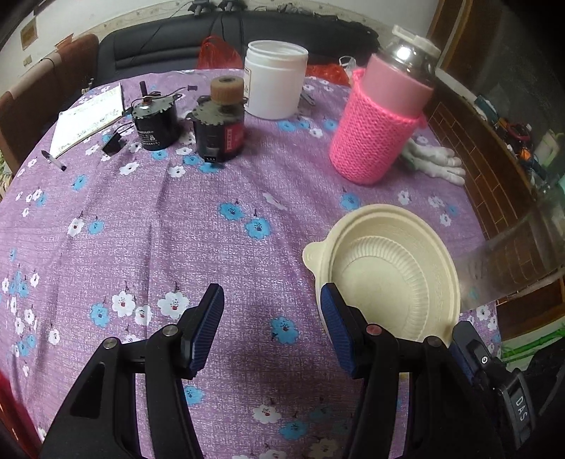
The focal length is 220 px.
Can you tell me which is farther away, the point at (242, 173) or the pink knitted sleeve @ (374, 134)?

The point at (242, 173)

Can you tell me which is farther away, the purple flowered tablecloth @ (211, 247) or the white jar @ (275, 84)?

The white jar

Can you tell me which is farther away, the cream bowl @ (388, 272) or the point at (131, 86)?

The point at (131, 86)

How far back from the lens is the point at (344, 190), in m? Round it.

0.23 m

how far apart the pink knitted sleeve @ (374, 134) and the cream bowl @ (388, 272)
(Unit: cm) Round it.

13 cm

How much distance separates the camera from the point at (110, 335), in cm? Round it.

13 cm

